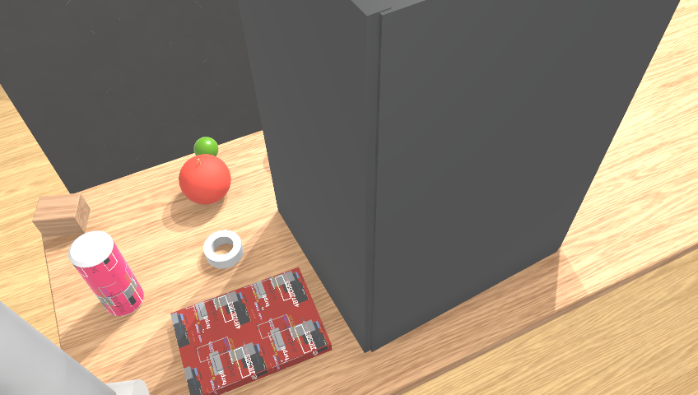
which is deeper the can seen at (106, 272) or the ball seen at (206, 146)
the ball

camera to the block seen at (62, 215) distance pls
0.841 metres

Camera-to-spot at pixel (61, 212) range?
0.844 metres

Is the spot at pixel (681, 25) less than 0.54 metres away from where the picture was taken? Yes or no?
no

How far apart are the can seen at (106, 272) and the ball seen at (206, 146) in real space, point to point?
0.294 metres

